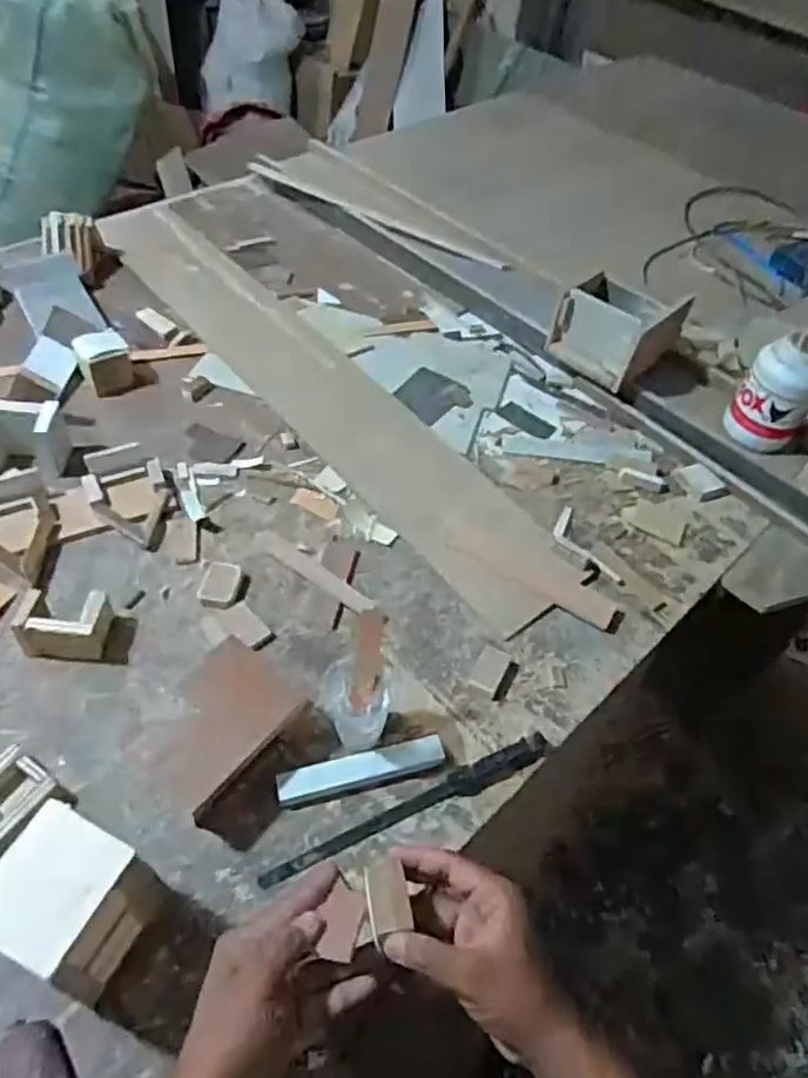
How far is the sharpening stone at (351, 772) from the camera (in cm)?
71.1
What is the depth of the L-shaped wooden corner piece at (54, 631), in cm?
76.1
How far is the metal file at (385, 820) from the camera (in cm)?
70.7
